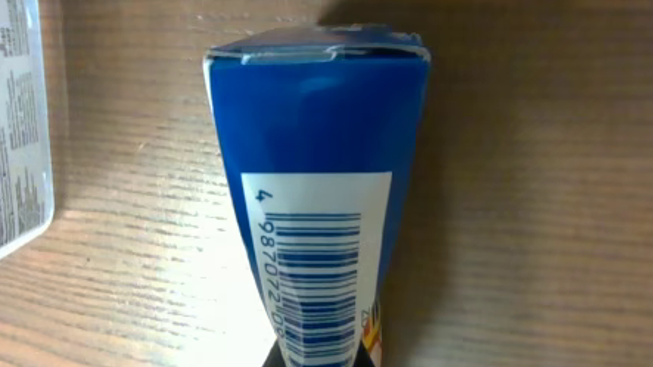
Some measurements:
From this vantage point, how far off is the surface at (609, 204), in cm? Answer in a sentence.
Measured from the camera, the surface at (609, 204) is 14.8 cm away.
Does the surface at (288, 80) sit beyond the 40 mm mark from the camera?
yes
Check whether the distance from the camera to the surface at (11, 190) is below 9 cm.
no
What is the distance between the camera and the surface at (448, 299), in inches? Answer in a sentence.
In this image, the depth of the surface at (448, 299) is roughly 6.6 in.
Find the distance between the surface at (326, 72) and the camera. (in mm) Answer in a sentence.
The surface at (326, 72) has a depth from the camera of 61 mm.
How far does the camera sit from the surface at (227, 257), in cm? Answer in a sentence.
The distance from the camera to the surface at (227, 257) is 18.1 cm.
